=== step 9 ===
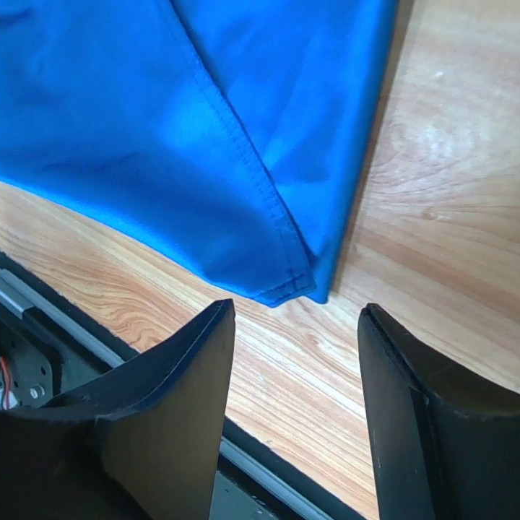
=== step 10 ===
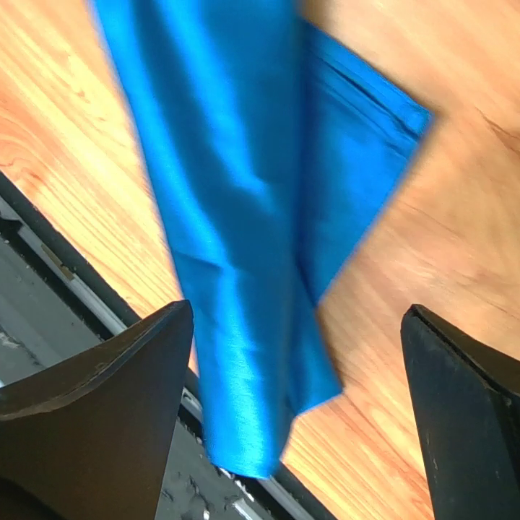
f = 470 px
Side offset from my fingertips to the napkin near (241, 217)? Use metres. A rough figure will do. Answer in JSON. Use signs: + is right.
{"right_m": -0.02}
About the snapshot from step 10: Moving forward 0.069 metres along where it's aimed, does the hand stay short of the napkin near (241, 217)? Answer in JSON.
{"answer": false}
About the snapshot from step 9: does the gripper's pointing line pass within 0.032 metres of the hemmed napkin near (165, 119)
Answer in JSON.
{"answer": false}
